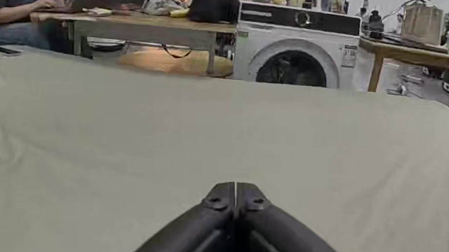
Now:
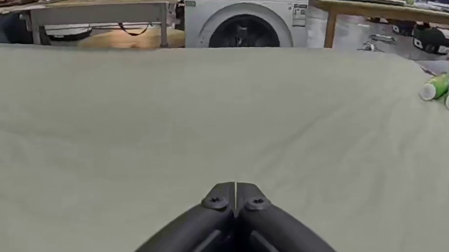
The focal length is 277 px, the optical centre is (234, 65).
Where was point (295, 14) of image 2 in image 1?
[346, 55]
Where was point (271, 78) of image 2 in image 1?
[337, 123]
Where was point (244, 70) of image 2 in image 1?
[308, 112]
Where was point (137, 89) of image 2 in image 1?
[207, 124]
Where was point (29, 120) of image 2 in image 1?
[95, 149]
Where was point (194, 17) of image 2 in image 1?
[245, 47]
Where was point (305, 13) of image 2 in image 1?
[355, 55]
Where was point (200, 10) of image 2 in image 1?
[252, 42]
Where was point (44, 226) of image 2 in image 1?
out of view
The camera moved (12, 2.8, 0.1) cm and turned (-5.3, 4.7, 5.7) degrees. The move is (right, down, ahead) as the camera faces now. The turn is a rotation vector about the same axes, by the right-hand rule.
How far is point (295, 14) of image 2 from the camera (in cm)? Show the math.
Same point in image 1: (346, 55)
Lens distortion: too large to triangulate
Estimated depth ≈ 128.6 cm
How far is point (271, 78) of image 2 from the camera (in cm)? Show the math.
Same point in image 1: (337, 123)
Lens distortion: too large to triangulate
Estimated depth ≈ 68.2 cm
